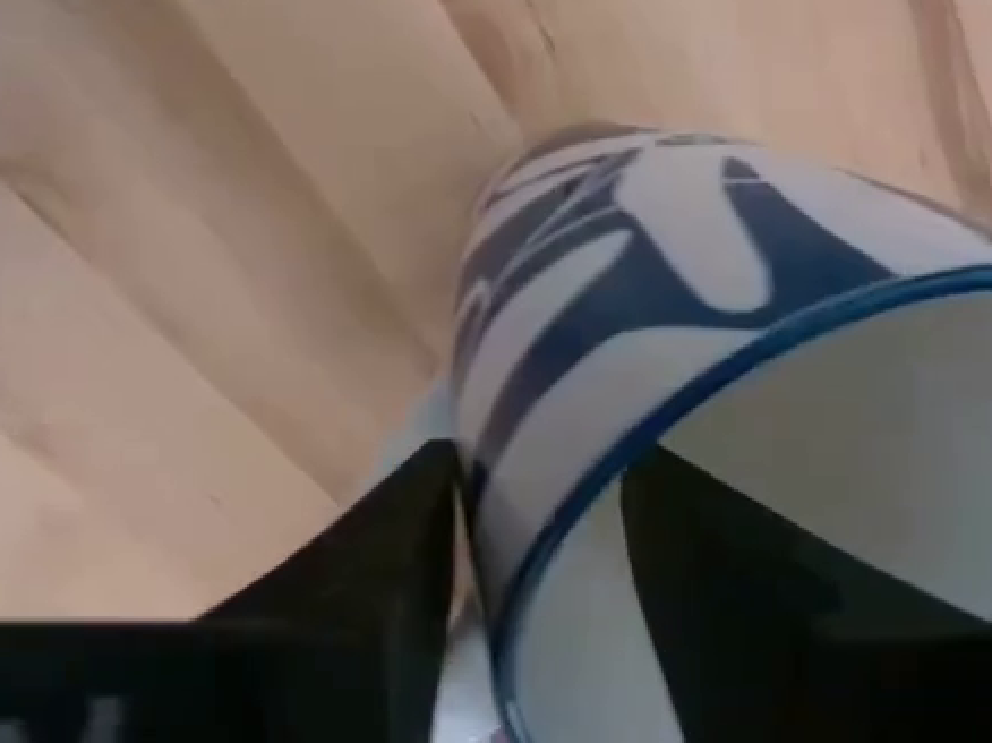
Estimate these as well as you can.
**You're looking through the wrist camera. How would you move to aim straight at the blue mug?**
1.8 cm to the right / 3.1 cm up

**Depth estimate for the blue mug, please.**
About 7.2 cm

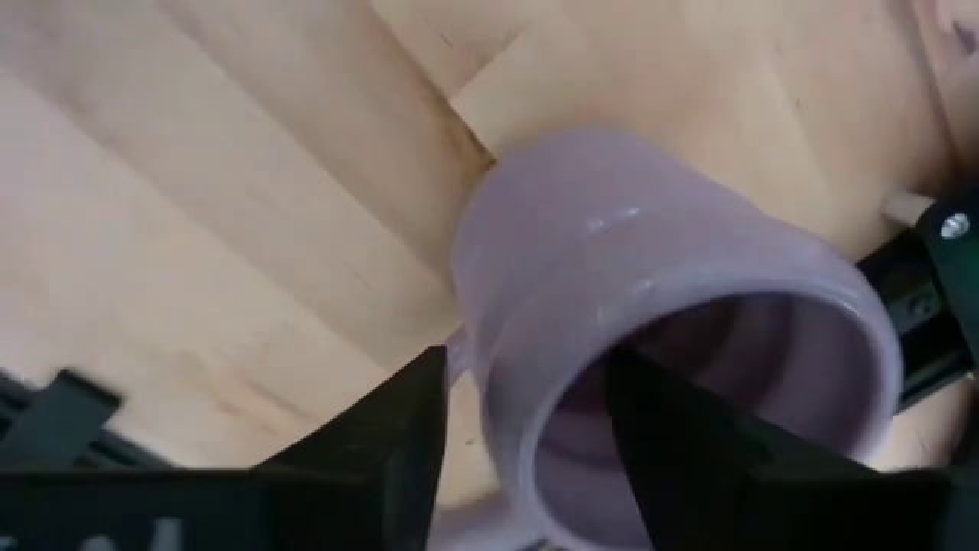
**You're looking through the wrist camera. How would you move to aim straight at the lilac mug?**
2.4 cm to the right / 2.7 cm up

**Depth estimate for the lilac mug, please.**
About 8.2 cm

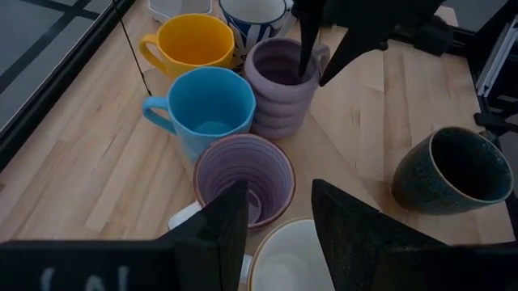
**You're looking through the wrist camera. How would you move to aim straight at the handle seen at (154, 102)?**
12.2 cm to the left / 0.8 cm up

**Depth estimate for the purple mug seen at (283, 90), please.**
About 28.2 cm

